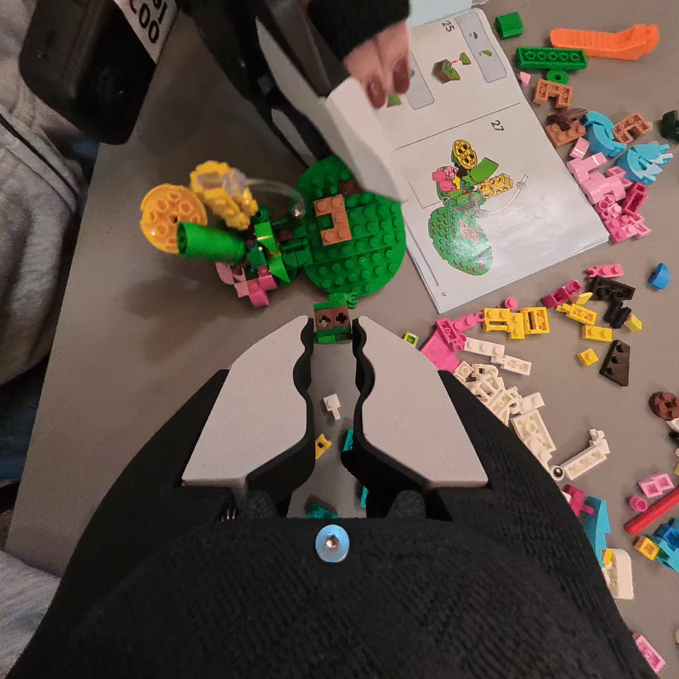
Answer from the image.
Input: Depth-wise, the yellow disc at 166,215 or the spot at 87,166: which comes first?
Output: yellow disc at 166,215
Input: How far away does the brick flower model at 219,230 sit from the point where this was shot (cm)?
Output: 13.8
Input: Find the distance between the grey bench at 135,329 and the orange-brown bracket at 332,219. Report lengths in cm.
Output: 13.2
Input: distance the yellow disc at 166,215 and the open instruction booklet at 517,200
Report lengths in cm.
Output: 21.1
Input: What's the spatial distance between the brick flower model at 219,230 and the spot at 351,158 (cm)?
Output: 7.0
